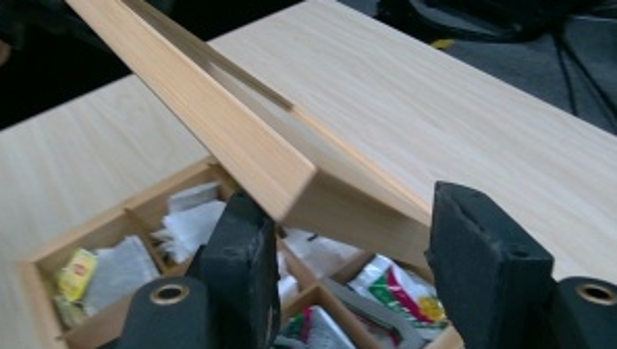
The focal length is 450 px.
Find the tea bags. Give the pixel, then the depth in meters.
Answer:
(343, 343), 0.242 meters

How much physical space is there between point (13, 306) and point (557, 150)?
507mm

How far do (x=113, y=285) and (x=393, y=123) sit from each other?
317 millimetres

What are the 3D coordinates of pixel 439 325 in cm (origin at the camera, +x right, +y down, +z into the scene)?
(7.5, 8.7, 25.5)

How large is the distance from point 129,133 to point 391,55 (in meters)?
0.33

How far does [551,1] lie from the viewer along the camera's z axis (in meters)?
1.70

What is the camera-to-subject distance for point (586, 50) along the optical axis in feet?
5.43

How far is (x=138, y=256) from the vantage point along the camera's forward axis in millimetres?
294

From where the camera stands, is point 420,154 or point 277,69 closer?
point 420,154

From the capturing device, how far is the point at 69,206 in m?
0.44

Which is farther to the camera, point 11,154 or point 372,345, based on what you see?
point 11,154

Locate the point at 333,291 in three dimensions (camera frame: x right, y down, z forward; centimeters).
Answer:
(1.5, 7.0, 26.7)

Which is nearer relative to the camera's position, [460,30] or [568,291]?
[568,291]

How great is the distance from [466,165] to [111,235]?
1.045 feet

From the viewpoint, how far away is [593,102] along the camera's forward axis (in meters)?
1.45

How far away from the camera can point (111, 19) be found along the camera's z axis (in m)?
0.14

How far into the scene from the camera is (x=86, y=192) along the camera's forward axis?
451 millimetres

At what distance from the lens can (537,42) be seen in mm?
1720
